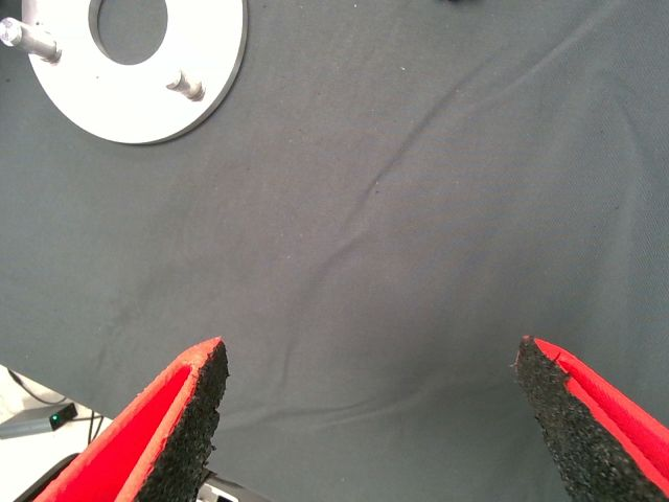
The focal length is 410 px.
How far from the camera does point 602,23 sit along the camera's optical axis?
0.193 meters

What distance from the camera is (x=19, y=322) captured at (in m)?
0.267

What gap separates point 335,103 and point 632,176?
157 mm

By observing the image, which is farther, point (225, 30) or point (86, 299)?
point (86, 299)

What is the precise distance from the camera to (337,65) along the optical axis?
213mm

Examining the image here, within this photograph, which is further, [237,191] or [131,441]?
[237,191]

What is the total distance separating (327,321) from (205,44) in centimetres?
16.6

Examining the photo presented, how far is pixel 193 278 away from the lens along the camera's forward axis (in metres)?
0.242

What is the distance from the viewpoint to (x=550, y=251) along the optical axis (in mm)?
211

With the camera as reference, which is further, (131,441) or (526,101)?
(526,101)

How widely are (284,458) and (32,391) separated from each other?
1474 millimetres

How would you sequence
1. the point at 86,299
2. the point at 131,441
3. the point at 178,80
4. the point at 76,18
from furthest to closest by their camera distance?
the point at 86,299 > the point at 76,18 > the point at 178,80 > the point at 131,441

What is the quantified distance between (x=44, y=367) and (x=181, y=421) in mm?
264

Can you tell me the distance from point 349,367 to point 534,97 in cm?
17.6

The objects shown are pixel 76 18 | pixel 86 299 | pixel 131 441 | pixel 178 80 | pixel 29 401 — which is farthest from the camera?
pixel 29 401

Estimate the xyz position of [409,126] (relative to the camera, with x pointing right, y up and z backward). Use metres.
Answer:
(0.038, 0.070, -0.212)

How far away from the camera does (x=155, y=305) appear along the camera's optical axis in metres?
0.248

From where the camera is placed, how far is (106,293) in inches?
9.94

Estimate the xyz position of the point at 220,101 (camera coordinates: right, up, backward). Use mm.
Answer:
(-65, 87, -222)

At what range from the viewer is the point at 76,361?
0.263 metres

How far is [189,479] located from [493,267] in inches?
7.28

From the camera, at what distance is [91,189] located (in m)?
0.244

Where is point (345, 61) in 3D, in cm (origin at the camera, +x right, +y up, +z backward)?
(0.4, 10.4, -21.2)
